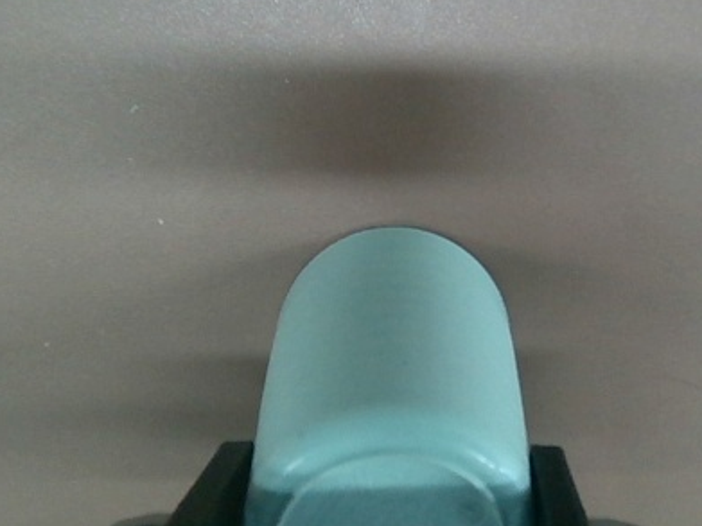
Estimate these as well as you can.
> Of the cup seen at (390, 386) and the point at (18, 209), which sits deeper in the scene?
the point at (18, 209)
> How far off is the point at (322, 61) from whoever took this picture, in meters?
about 0.186 m
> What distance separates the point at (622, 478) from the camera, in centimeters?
about 22.2 cm
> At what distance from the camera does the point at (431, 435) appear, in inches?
about 5.0 in
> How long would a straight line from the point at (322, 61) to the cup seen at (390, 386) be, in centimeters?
about 9.3 cm
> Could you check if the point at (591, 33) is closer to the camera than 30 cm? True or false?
true
